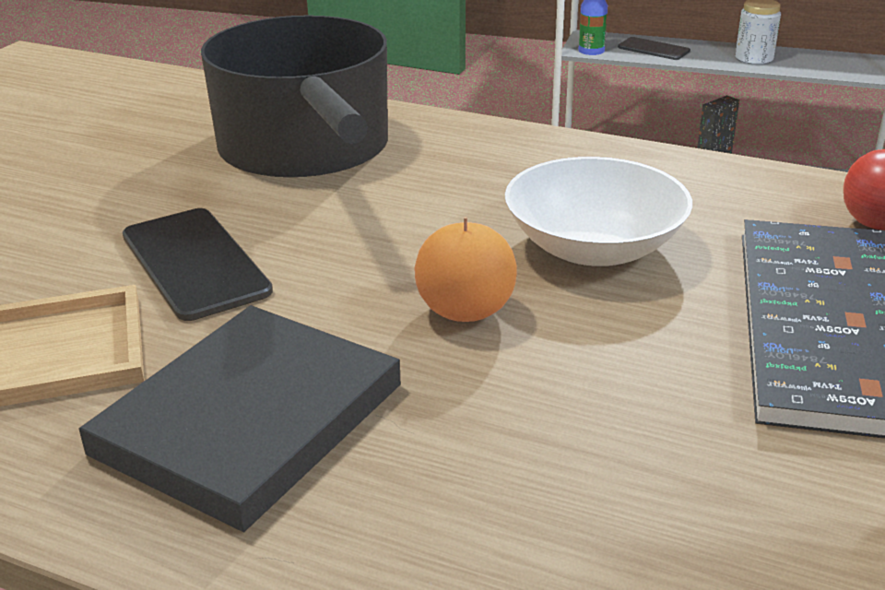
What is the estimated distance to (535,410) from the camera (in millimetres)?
665

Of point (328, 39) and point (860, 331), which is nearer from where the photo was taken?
point (860, 331)

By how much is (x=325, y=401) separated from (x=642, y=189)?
357 millimetres

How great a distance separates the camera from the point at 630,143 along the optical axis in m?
1.002

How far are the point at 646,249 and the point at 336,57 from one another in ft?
1.406

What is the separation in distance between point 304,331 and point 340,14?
2690 millimetres

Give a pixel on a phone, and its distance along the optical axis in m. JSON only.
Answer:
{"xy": [196, 264], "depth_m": 0.807}

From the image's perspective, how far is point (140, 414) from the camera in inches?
24.87

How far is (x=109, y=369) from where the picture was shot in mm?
687

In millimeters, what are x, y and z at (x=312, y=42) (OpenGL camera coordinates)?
(-130, 252, -1051)

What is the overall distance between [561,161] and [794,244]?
197 millimetres

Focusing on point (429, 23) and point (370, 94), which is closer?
point (370, 94)

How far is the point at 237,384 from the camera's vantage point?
655 mm

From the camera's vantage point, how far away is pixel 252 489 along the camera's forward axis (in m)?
0.576

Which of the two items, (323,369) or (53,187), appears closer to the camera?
(323,369)

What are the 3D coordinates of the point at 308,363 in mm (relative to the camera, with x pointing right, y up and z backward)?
(-86, -44, -673)

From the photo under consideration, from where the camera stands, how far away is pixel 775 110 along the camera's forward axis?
9.568ft

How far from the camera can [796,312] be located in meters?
0.729

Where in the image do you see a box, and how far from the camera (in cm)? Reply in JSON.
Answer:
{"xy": [241, 414], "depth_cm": 63.0}
